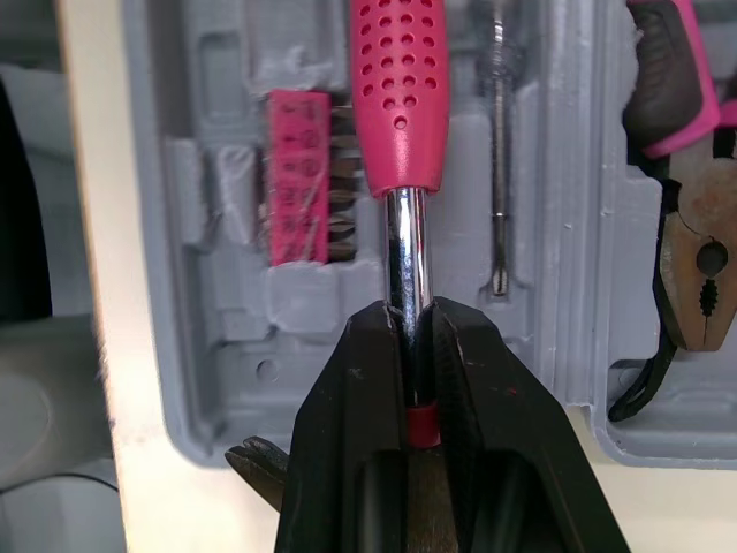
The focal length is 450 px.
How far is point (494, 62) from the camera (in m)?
0.12
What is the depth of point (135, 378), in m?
0.16
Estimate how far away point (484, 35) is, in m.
0.12
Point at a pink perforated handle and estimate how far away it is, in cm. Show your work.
Position in the image: (397, 35)
Endpoints: (354, 99), (448, 99)
Size in pixels = 448 - 354 = 94 px
Real size: about 2.1 cm
Depth = focal length * real size / size in pixels = 450 * 2.1 / 94 = 10.1 cm
